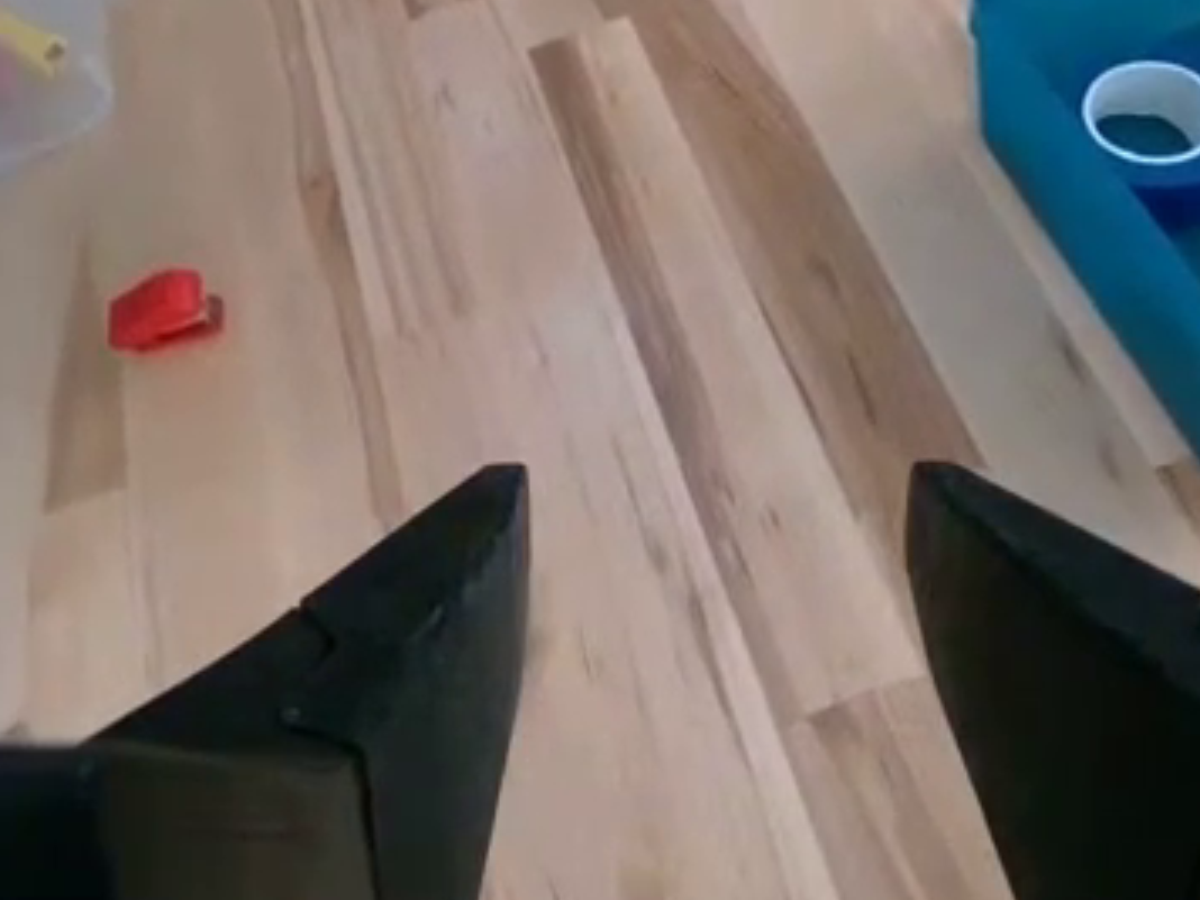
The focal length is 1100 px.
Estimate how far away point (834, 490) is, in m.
0.339
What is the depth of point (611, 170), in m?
0.414
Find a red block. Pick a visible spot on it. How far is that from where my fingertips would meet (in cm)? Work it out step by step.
Where the fingertips would meet: pixel (741, 511), depth ≈ 10.9 cm
Red block: pixel (163, 315), depth ≈ 39.0 cm
Forward = object depth − fingertip depth = 39.0 − 10.9 = 28.1 cm
Right of the fingertips ≈ -17.9 cm
Down from the fingertips ≈ -2.2 cm
Straight-line distance = √(forward² + right² + down²) = √(28.1² + (-17.9)² + (-2.2)²) = 33.4 cm
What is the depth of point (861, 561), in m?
0.327
